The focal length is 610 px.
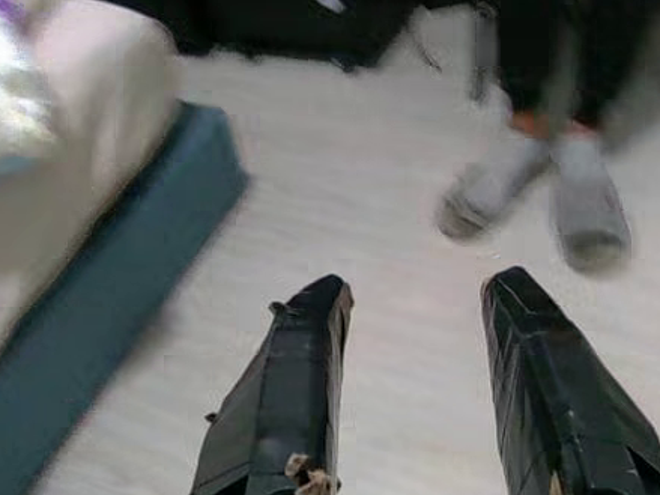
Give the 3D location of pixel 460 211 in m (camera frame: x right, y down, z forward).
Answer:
(0.223, -0.062, 1.036)

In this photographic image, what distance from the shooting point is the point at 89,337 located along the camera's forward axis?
942mm

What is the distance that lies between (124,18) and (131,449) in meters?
0.639

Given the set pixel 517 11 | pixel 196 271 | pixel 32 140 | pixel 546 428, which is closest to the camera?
pixel 546 428

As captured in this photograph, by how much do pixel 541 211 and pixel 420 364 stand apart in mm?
368

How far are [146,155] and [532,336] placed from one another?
947 millimetres

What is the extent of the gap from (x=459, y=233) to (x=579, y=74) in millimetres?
334

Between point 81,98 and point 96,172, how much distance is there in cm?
10.2

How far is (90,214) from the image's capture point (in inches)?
33.88

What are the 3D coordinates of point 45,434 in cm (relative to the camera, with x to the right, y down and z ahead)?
(-40.9, 26.9, 91.2)

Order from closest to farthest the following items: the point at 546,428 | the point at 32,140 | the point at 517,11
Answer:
the point at 546,428 < the point at 32,140 < the point at 517,11

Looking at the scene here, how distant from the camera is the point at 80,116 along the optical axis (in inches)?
32.82

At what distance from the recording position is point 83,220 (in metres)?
0.848

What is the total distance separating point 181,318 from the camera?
1.073m

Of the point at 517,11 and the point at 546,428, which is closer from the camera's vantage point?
the point at 546,428

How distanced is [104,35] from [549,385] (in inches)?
37.31

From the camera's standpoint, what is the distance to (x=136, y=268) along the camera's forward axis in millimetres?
996

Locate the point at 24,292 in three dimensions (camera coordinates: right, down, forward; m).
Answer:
(-0.379, 0.056, 0.783)

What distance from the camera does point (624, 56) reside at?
95.0 centimetres

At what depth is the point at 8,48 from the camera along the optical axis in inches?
29.61

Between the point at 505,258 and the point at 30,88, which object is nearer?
the point at 30,88

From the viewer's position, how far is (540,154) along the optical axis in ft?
3.509

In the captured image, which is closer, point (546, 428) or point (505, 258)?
point (546, 428)
